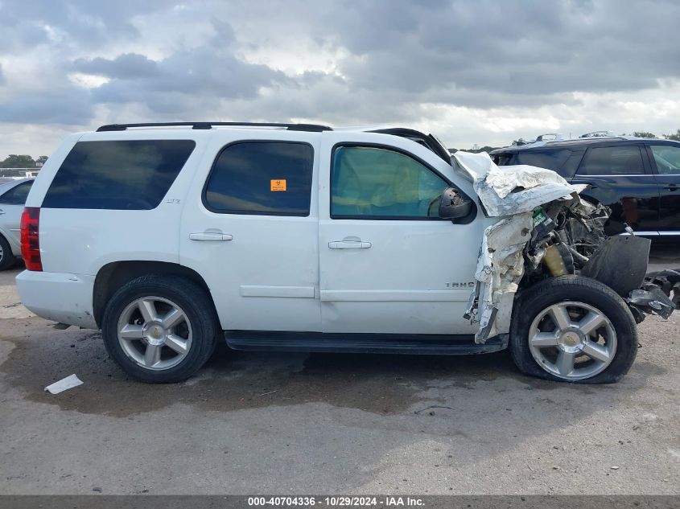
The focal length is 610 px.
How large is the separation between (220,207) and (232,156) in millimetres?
420

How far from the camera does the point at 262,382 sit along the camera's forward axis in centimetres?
475

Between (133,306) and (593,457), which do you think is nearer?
(593,457)

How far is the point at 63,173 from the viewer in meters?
4.75

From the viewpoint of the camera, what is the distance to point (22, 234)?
474cm

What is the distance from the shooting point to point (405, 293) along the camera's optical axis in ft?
14.4

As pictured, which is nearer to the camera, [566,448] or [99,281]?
[566,448]

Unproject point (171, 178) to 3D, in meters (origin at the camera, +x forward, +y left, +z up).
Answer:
(4.62, 1.28, 0.57)

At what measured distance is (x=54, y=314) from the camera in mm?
4770

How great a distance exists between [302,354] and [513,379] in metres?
1.80

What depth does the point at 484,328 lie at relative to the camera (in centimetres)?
415

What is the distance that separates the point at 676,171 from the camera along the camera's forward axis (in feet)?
28.7

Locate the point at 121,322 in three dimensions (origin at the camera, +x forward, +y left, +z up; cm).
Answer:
(467, 168, -53)

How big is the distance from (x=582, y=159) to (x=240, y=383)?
20.9 ft

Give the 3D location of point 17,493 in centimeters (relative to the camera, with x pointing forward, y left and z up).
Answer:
(328, 174, -129)

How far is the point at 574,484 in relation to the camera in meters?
3.21

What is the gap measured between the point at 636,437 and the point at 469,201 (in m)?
1.86

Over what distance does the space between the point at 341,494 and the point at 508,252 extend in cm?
202

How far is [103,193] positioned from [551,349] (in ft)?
11.9

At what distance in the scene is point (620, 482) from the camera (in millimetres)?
3213
